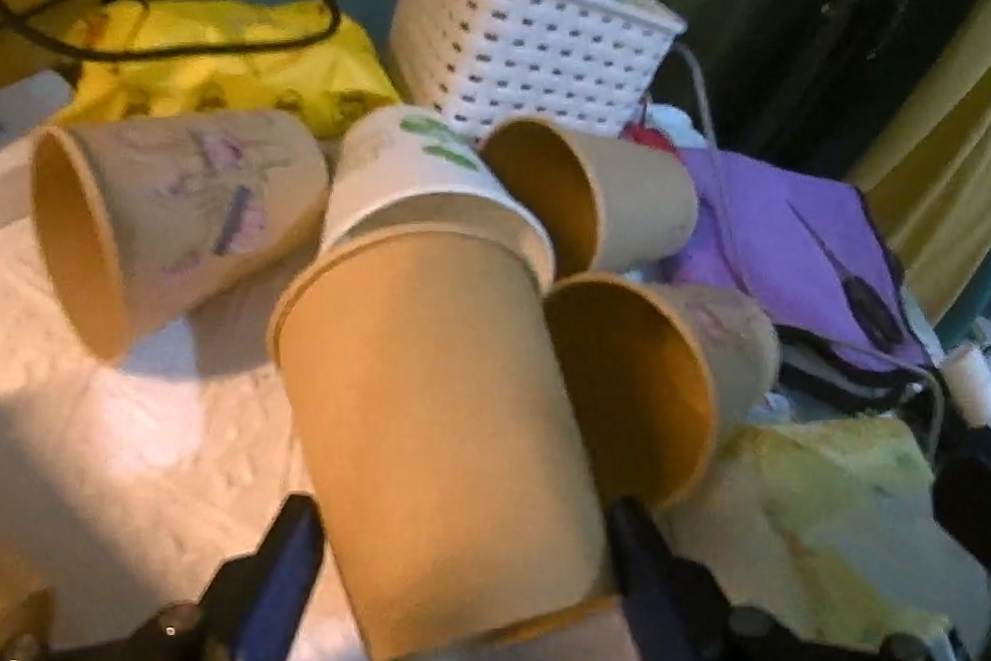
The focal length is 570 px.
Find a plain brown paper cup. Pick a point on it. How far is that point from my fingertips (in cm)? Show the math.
Where the fingertips would meet: pixel (458, 515), depth ≈ 13.1 cm
Plain brown paper cup: pixel (434, 425), depth ≈ 10.1 cm
Forward = object depth - fingertip depth = 10.1 - 13.1 = -3.0 cm
Right of the fingertips ≈ -0.4 cm
Down from the fingertips ≈ -2.4 cm
Total distance = sqrt(forward^2 + right^2 + down^2) = sqrt((-3.0)^2 + (-0.4)^2 + (-2.4)^2) = 3.9 cm
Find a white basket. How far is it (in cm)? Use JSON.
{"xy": [491, 43], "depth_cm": 18.6}
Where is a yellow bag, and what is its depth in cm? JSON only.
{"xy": [331, 80], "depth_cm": 19.3}
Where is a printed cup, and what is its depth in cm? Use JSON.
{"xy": [149, 211], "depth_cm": 12.4}
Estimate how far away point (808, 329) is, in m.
0.25
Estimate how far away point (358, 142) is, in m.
0.19
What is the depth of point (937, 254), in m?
0.65
